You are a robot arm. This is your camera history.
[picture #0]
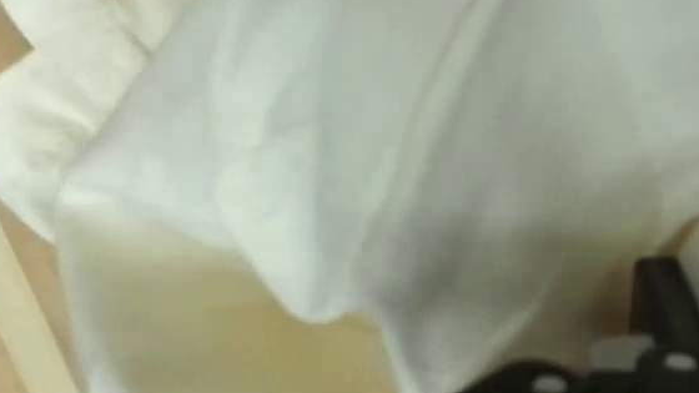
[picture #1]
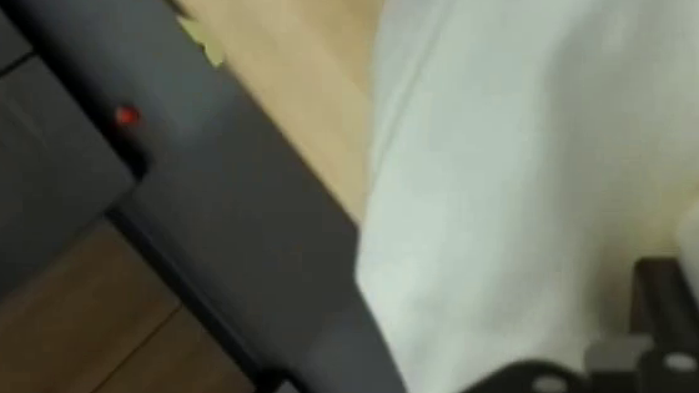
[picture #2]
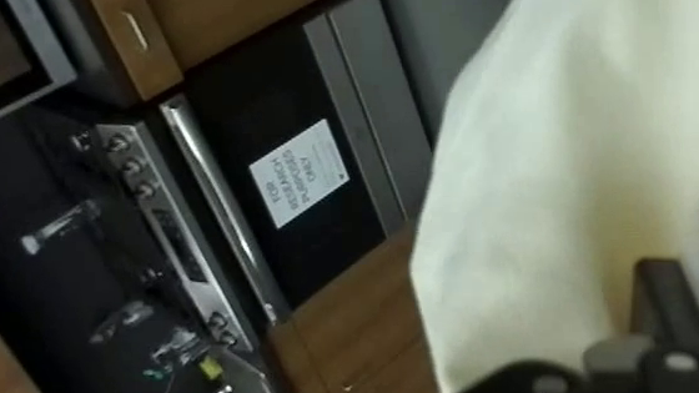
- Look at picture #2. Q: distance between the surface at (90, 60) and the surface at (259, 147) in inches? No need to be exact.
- It's about 20 inches.
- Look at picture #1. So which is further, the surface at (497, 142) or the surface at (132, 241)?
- I think the surface at (132, 241).
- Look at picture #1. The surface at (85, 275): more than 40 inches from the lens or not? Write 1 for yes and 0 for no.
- 1
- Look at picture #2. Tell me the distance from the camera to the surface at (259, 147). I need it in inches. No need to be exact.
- Roughly 110 inches.
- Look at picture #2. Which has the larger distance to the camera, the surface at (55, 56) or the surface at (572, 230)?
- The surface at (55, 56), by depth.
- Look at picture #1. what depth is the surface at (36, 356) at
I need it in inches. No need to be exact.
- Looks like 99 inches.
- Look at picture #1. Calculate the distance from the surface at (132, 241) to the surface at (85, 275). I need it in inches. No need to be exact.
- 8 inches or so.
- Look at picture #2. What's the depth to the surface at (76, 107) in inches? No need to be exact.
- Depth: 108 inches.
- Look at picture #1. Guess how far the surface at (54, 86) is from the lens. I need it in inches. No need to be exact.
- Depth: 98 inches.
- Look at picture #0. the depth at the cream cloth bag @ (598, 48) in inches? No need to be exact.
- The cream cloth bag @ (598, 48) sits about 6 inches away.
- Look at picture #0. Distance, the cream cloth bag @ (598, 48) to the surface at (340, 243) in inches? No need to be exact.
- Estimated: 2 inches.
